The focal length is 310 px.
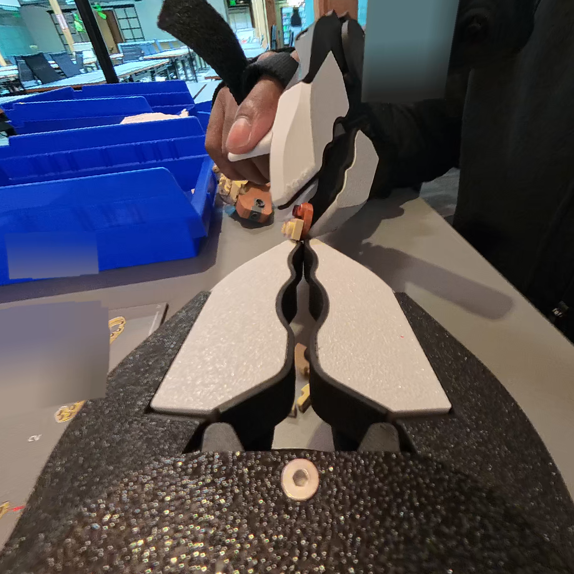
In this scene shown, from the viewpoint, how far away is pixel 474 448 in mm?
57

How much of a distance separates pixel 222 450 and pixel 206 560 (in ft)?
0.052

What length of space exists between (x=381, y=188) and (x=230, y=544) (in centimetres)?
40.4

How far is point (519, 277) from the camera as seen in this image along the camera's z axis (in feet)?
0.829

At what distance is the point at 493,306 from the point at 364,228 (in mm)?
156

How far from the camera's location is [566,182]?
194mm

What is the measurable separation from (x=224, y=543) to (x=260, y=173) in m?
0.202

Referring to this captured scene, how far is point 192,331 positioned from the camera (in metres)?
0.084

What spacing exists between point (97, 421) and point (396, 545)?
0.186ft

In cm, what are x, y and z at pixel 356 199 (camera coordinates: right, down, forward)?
(3.6, -4.5, 15.3)

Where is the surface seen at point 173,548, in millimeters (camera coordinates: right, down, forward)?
(-15, 35, 45)

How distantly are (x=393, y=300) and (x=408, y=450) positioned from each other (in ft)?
0.140

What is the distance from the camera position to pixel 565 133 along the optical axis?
0.624 ft

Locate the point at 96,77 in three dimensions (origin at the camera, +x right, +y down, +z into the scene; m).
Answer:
(-2.212, -2.485, 3.631)

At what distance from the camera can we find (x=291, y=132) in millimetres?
124

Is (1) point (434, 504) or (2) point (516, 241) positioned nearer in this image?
(1) point (434, 504)

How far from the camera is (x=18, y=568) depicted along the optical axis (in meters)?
0.048

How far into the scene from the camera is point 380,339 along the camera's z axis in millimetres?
79

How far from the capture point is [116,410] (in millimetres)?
67
